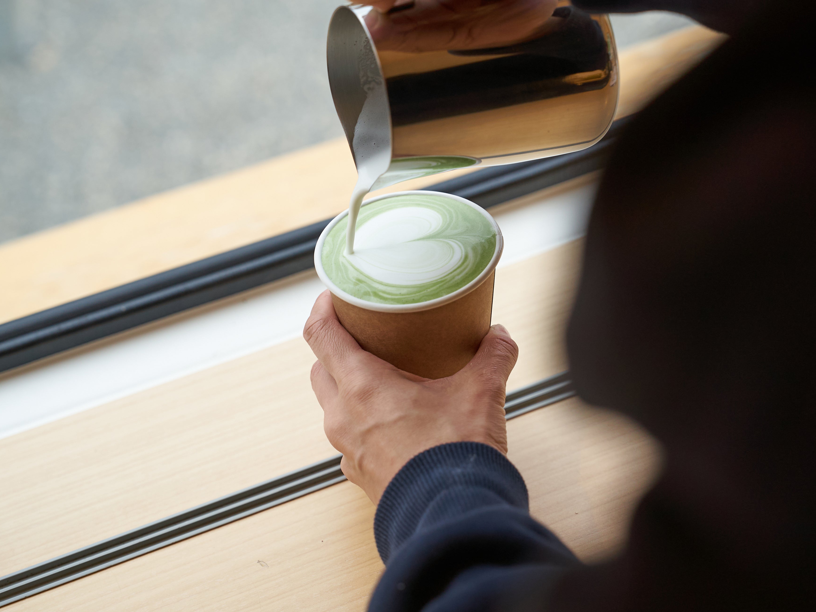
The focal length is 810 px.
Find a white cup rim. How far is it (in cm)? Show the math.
Position in the image: (419, 303)
Edge pixels: (315, 270), (502, 250)
Size in the image = √((502 - 315)² + (270 - 250)²) = 188 px
True size ≈ 9.1 cm
Distance from the camera = focal length · true size / size in the image = 810 · 9.1 / 188 = 39.2 cm
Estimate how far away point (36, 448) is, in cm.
51.8
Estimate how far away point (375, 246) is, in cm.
42.6
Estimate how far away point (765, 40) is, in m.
0.237
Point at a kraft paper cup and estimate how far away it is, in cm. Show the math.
Position in the image: (419, 321)
Edge pixels: (333, 303), (489, 321)
Size in the image = √((489 - 333)² + (321 - 303)²) = 157 px
True size ≈ 8.0 cm
Distance from the camera = focal length · true size / size in the image = 810 · 8.0 / 157 = 41.3 cm
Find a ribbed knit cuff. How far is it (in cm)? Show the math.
Position in the image: (444, 491)
Edge pixels: (374, 522), (510, 462)
Size in the image = √((510 - 374)² + (522 - 462)²) = 149 px
True size ≈ 6.7 cm
Distance from the camera = focal length · true size / size in the image = 810 · 6.7 / 149 = 36.4 cm
